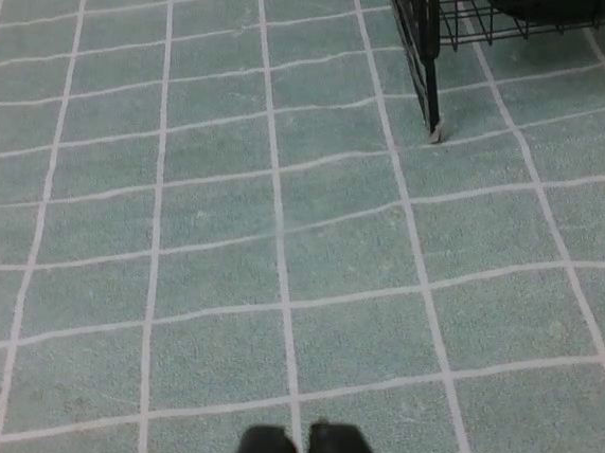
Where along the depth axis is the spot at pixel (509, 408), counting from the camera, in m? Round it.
0.28 metres, roughly.
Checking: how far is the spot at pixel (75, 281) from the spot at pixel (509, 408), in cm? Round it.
I'd say 16 centimetres.
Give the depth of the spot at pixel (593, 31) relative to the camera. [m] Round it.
Around 0.42 metres.
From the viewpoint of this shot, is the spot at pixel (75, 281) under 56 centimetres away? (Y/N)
Y.
